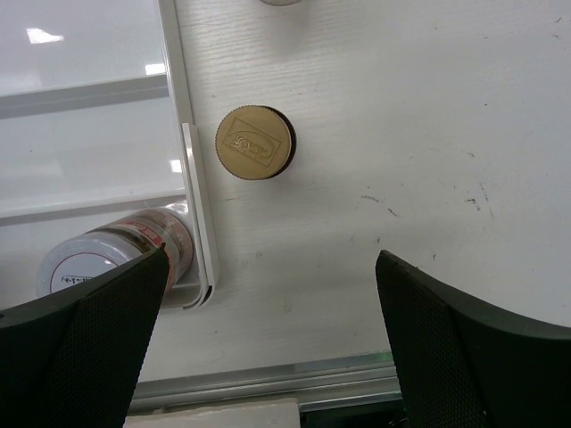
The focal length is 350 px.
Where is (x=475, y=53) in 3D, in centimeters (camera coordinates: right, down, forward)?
(14.5, -12.7, 26.4)

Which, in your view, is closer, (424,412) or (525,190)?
(424,412)

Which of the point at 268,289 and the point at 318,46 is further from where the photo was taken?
the point at 268,289

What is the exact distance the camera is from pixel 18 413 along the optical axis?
7.0cm

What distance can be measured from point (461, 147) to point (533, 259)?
0.12 meters

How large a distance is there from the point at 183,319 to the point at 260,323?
67mm

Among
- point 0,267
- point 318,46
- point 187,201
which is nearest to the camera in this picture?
point 187,201

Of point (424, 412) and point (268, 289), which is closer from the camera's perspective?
point (424, 412)

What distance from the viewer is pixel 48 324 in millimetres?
75

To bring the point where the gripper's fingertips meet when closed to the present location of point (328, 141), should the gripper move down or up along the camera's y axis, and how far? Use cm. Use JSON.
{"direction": "up", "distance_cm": 7.8}

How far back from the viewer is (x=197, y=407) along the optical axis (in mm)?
326

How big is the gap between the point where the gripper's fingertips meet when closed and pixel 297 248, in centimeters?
14.6

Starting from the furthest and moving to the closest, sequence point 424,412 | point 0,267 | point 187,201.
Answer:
point 0,267 → point 187,201 → point 424,412

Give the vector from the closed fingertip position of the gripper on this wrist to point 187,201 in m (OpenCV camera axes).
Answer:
(-0.061, -0.029, 0.090)

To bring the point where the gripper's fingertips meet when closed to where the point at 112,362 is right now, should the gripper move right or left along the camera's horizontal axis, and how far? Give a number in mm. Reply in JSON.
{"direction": "left", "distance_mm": 45}

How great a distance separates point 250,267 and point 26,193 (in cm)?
18.6

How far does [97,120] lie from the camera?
0.26 metres

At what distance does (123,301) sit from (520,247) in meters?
0.32

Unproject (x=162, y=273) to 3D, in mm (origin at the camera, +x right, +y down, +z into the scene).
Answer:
(-51, 22, 145)

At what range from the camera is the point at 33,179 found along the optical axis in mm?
270

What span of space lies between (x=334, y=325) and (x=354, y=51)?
0.744 feet

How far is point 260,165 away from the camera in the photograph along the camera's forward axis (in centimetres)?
13.3

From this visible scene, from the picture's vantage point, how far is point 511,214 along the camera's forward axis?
0.29m

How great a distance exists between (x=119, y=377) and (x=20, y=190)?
238 mm

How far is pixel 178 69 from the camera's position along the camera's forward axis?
24.5cm

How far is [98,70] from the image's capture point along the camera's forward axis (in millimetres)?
256

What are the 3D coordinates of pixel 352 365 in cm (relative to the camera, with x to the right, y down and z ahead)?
(6.2, 13.5, 32.2)
